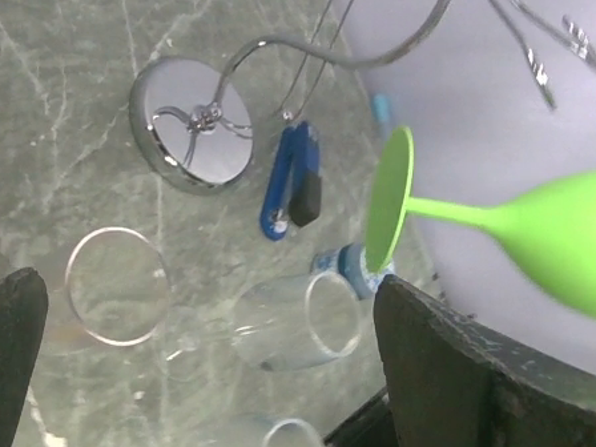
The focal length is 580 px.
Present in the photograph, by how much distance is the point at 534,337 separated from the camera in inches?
33.95

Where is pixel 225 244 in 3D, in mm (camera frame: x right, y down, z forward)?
(-75, 21, 582)

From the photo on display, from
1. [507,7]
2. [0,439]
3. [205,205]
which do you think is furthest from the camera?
[507,7]

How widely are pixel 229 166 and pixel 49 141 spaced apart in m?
0.19

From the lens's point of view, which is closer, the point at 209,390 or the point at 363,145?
the point at 209,390

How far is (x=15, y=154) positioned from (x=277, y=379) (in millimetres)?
331

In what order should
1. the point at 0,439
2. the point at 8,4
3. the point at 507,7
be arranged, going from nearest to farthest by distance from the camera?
the point at 0,439 → the point at 8,4 → the point at 507,7

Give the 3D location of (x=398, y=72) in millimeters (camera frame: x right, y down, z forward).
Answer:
(148, -228, 880)

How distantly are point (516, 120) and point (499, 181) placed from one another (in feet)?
0.28

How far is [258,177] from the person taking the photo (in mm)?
644

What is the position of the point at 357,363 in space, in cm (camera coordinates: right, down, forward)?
(6.7, 16.3, 68.4)

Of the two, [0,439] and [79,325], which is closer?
[0,439]

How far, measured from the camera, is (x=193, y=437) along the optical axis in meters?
0.50

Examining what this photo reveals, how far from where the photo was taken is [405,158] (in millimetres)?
275

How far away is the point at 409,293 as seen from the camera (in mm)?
125

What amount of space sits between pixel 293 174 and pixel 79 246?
1.350 ft

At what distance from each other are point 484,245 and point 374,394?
0.30 metres

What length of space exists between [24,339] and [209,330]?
0.42 m

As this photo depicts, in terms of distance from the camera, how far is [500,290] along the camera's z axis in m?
0.88

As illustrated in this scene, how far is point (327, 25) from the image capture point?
0.84m

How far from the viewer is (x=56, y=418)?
0.41 m

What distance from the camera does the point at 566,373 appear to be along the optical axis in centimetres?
8.8

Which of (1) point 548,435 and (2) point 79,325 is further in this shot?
(2) point 79,325
